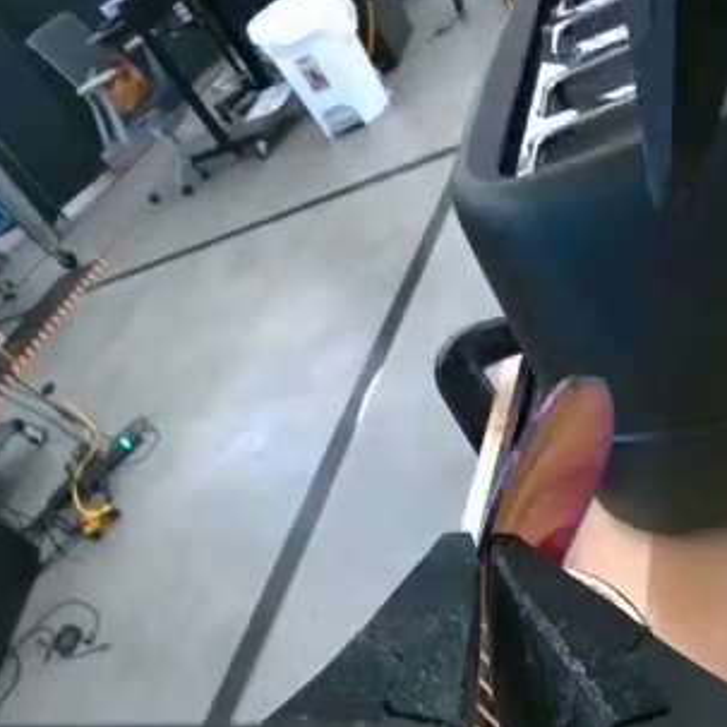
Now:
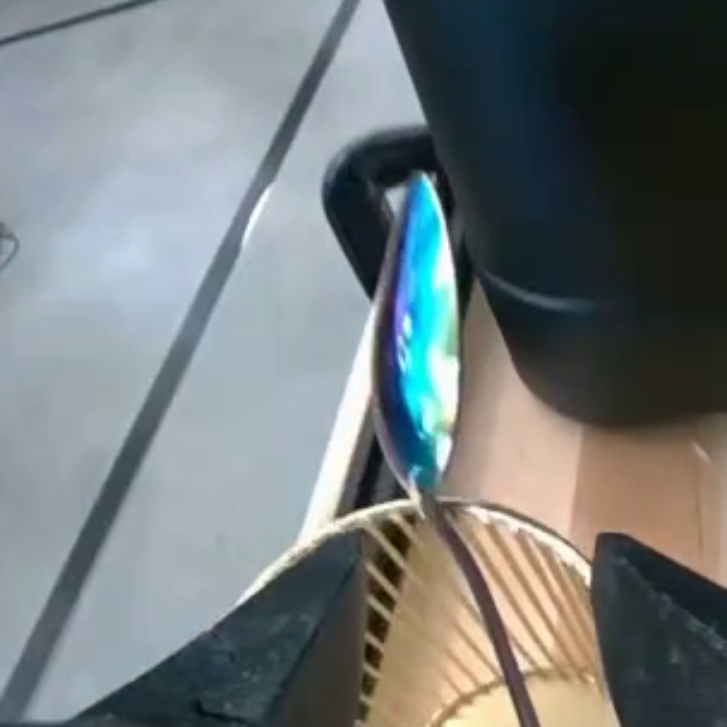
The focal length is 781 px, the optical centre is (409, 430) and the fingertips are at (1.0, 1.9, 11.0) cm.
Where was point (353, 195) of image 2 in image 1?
[460, 373]
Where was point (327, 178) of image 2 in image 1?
[438, 361]
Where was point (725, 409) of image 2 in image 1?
out of view
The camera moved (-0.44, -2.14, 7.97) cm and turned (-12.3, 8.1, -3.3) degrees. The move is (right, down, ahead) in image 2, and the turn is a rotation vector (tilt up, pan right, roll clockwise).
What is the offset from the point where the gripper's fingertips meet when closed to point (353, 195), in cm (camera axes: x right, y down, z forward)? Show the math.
Same point in image 1: (460, 373)
Lens distortion: small
With the camera's turn undone = (460, 373) rotated by (12.3, -8.1, 3.3) degrees = (357, 199)
Disparity in x = 357 - 353 = 4 px, too small to triangulate
Estimated depth: about 33.3 cm
Right of the camera = (x - centre x) * depth / focal length = (353 - 409) * 33.3 / 781 = -2.4 cm
Down from the camera = (y - centre y) * depth / focal length = (195 - 430) * 33.3 / 781 = -10.0 cm
From the fingertips = (right, down, depth) - fingertips = (-2.4, -10.0, 33.3) - (1.0, 1.9, 11.0) = (-3.4, -11.9, 22.3) cm
Between the fingers? no
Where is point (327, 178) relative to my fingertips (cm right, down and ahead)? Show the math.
Same point in image 1: (438, 361)
Lens distortion: small
With the camera's turn undone = (438, 361) rotated by (12.3, -8.1, 3.3) degrees = (335, 184)
Disparity in x = 335 - 327 = 8 px, too small to triangulate
Estimated depth: about 33.6 cm
Right of the camera = (x - centre x) * depth / focal length = (327 - 409) * 33.6 / 781 = -3.5 cm
Down from the camera = (y - centre y) * depth / focal length = (178 - 430) * 33.6 / 781 = -10.8 cm
From the fingertips = (right, down, depth) - fingertips = (-3.5, -10.8, 33.6) - (1.0, 1.9, 11.0) = (-4.5, -12.7, 22.6) cm
Between the fingers? no
